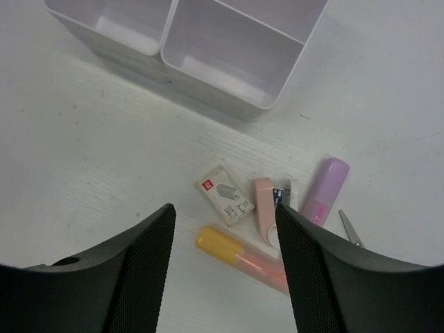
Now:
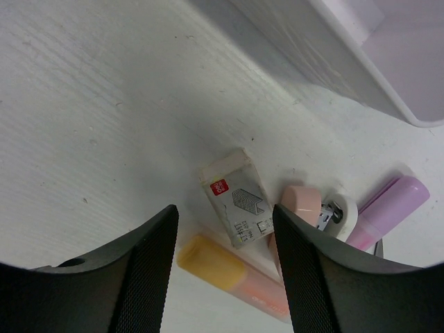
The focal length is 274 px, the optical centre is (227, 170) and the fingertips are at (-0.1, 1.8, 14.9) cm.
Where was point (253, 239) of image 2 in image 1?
[239, 217]
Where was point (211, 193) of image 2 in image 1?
[203, 189]
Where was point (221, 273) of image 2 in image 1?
[226, 251]
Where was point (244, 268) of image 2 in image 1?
[242, 246]
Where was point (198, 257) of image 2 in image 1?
[208, 240]
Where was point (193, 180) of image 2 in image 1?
[191, 184]
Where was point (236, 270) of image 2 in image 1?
[237, 248]
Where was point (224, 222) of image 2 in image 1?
[217, 208]
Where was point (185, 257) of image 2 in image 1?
[199, 240]
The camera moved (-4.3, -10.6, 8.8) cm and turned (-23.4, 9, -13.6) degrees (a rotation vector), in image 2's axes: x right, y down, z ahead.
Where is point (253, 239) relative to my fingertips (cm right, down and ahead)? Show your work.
In image 1: (239, 217)
Lens distortion: small
Corrected for the turn = (239, 217) rotated by (23.4, -9, 13.6) degrees = (197, 100)
Parallax in y = 100 - 239 = -139 px
Pixels from centre = 100 - 170 = -70 px
Depth = (focal length * move down - pixels from centre * move ahead) / parallax = (274 * (-10.6) - (-70) * 8.8) / (-139) = (-2904.4 - (-616)) / (-139) = -2288.4 / (-139) = 16.5 cm
Right of the camera = (x - centre x) * depth / focal length = (253 - 227) * 16.5 / 274 = 1.6 cm
Down from the camera = (y - centre y) * depth / focal length = (239 - 170) * 16.5 / 274 = 4.2 cm
From the fingertips = (right, down, depth) - fingertips = (1.6, 4.2, 16.5) - (-0.1, 1.8, 14.9) = (1.7, 2.4, 1.6) cm
Between the fingers? no
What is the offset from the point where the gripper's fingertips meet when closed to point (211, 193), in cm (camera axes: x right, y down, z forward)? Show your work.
In image 1: (203, 189)
Lens distortion: small
Corrected for the turn = (203, 189) rotated by (23.4, -9, 13.6) degrees = (166, 61)
Parallax in y = 61 - 193 = -132 px
Pixels from centre = 61 - 170 = -109 px
Depth = (focal length * move down - pixels from centre * move ahead) / parallax = (274 * (-10.6) - (-109) * 8.8) / (-132) = (-2904.4 - (-959.2)) / (-132) = -1945.2 / (-132) = 14.7 cm
Right of the camera = (x - centre x) * depth / focal length = (211 - 227) * 14.7 / 274 = -0.9 cm
Down from the camera = (y - centre y) * depth / focal length = (193 - 170) * 14.7 / 274 = 1.2 cm
From the fingertips = (right, down, depth) - fingertips = (-0.9, 1.2, 14.7) - (-0.1, 1.8, 14.9) = (-0.8, -0.6, -0.2) cm
Between the fingers? yes
